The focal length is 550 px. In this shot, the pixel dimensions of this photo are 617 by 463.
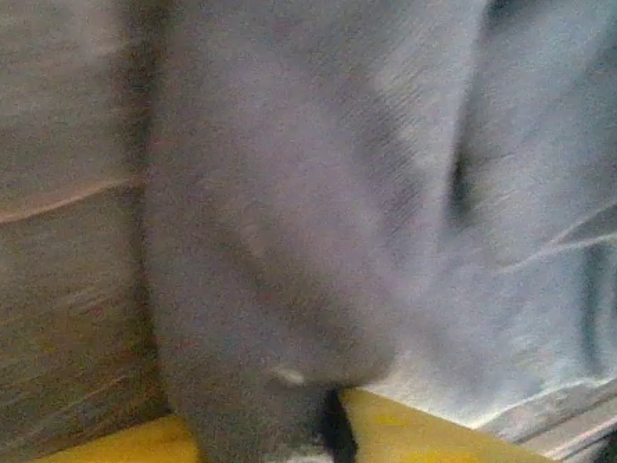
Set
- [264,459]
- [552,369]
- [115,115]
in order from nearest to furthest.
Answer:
[115,115]
[264,459]
[552,369]

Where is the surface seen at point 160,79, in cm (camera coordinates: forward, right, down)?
(5.9, -1.7, -1.7)

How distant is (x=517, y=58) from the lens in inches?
3.12

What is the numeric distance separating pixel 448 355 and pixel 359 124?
0.203 feet

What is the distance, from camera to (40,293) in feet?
0.215

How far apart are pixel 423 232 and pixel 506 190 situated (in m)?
0.016

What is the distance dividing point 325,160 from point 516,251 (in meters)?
0.046

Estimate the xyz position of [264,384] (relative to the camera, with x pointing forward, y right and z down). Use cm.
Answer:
(8.0, -0.7, 2.2)

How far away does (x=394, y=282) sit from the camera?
88mm

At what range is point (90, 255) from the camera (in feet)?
0.219

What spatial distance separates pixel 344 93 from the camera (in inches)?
2.61

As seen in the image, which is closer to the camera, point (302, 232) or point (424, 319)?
point (302, 232)

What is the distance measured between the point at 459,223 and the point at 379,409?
0.110 ft

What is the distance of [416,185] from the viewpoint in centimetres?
8.0

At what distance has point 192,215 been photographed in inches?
2.61

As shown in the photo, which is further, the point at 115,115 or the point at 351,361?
the point at 351,361

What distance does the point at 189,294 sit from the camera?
72 millimetres
